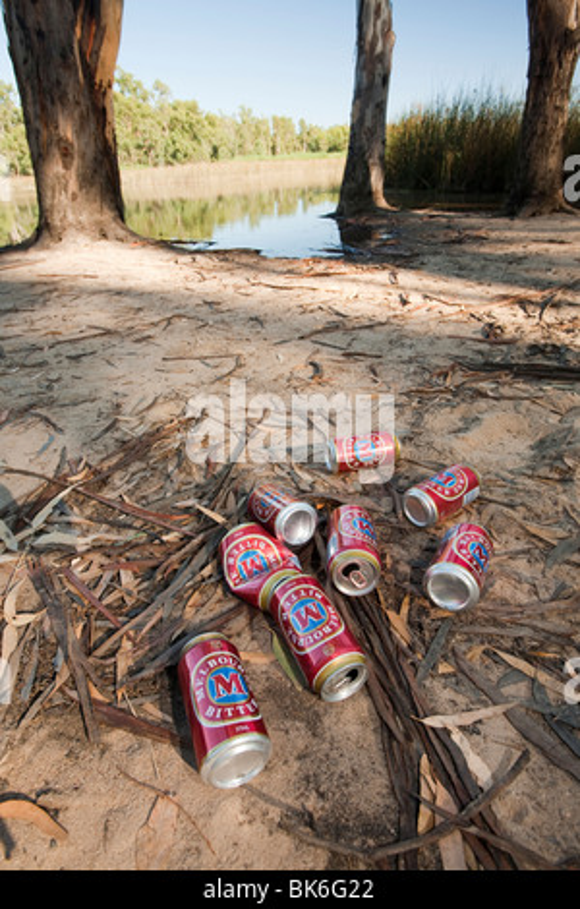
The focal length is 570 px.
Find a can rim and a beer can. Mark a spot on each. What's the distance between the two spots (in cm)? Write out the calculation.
Can rim: at (232, 751), depth ~ 45.8 cm
Beer can: at (221, 712), depth ~ 47.3 cm
Offset across the image ~ 2.6 cm
Depth offset = 47.3 - 45.8 = 1.5 cm
Straight-line distance = sqrt(offset across the image**2 + depth offset**2) = sqrt(2.6**2 + 1.5**2) = 3.0 cm
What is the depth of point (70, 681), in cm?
54.2
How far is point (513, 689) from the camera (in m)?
0.525
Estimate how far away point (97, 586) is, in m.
0.634
